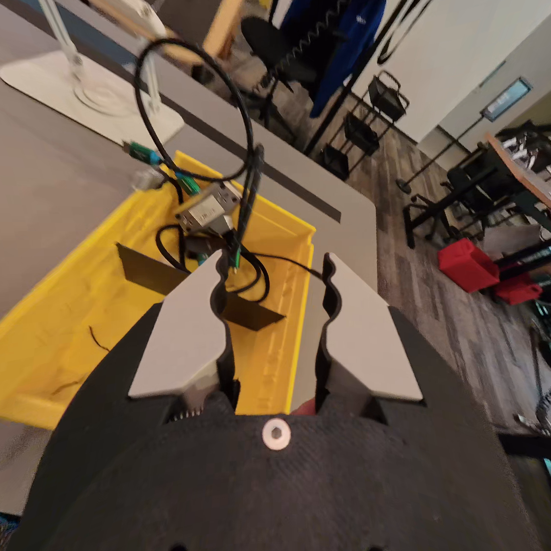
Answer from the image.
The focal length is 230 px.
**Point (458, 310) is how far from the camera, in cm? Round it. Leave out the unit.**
204

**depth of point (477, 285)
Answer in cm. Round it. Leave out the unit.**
219

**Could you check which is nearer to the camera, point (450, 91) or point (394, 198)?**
point (394, 198)

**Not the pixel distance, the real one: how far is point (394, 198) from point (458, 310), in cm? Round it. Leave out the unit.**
133

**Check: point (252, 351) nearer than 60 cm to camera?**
Yes

